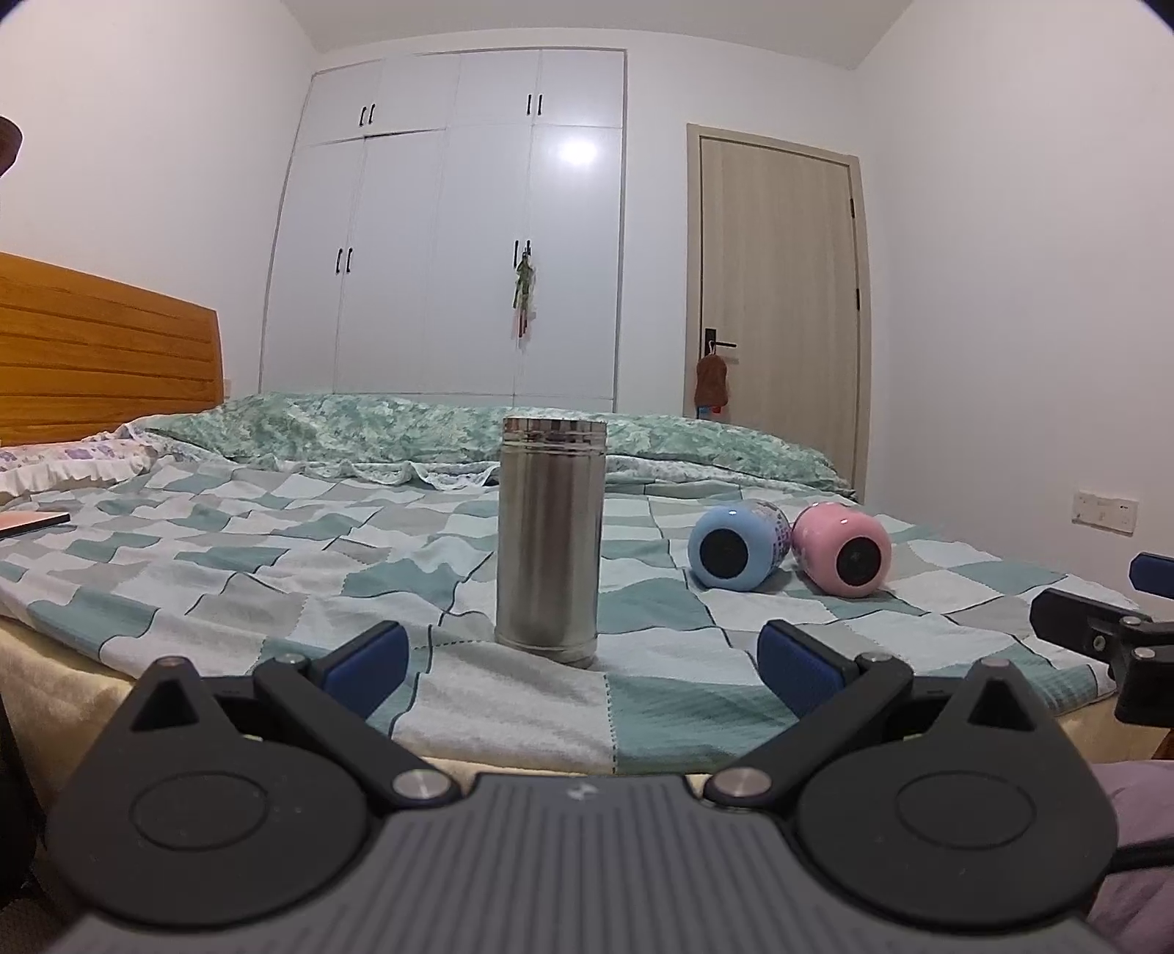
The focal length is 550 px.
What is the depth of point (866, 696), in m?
0.080
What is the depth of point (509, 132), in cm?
214.5
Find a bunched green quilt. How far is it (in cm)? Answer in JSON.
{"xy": [441, 426], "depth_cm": 124.4}
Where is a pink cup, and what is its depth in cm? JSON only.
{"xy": [844, 551], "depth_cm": 44.1}
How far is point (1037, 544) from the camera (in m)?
1.268
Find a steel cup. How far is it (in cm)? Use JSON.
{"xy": [551, 540], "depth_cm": 30.0}
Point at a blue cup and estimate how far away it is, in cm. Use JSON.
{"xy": [738, 547], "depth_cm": 46.0}
